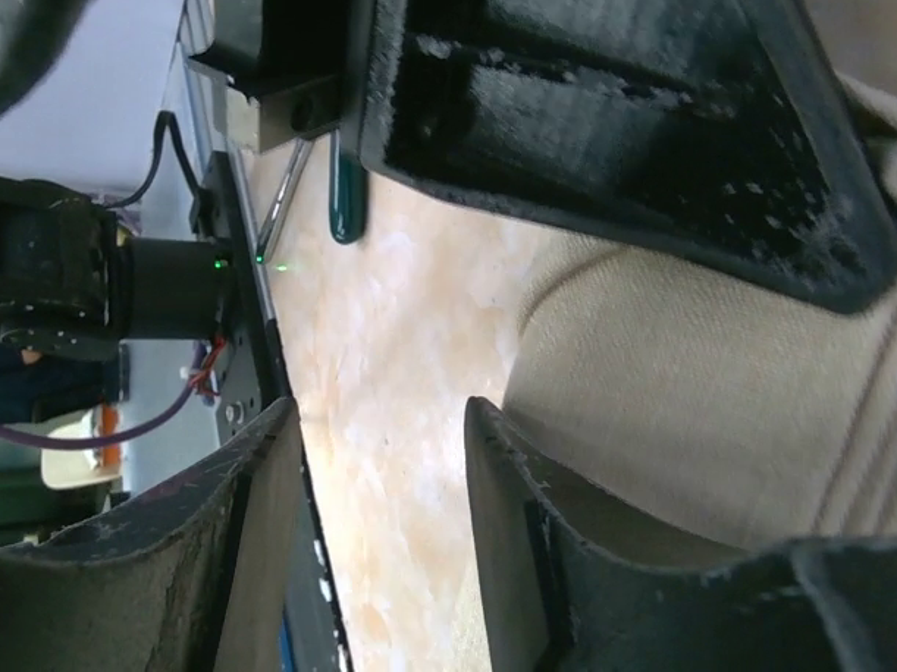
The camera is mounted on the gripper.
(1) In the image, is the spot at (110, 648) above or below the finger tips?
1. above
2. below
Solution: 2
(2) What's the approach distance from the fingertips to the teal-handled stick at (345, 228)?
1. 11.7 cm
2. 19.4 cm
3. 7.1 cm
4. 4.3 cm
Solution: 1
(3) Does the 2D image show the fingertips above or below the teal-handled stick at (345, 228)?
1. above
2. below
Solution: 2
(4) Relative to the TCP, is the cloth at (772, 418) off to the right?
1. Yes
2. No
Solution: 1
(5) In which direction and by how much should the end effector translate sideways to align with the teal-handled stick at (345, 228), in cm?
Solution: left 1.8 cm
